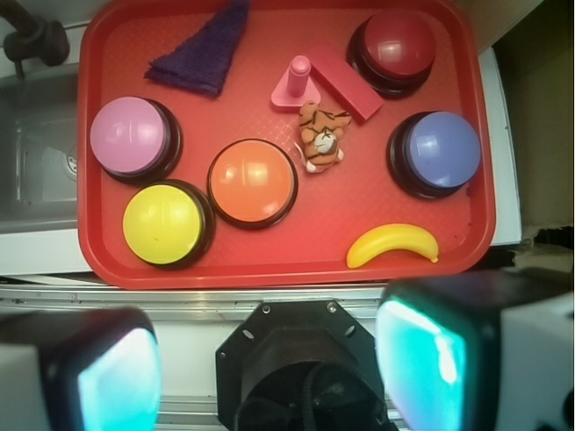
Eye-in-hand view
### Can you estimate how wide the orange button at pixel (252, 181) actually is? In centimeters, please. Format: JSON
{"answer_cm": 7.9}

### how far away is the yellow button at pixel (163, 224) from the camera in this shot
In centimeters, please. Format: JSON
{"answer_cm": 25.6}

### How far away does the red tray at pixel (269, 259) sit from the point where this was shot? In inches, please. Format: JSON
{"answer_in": 11.4}

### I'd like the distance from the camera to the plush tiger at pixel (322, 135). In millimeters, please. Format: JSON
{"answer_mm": 264}

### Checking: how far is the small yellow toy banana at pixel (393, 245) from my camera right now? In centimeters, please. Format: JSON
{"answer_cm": 27.1}

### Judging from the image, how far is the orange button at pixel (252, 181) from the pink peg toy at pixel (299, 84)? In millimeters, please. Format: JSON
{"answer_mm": 96}

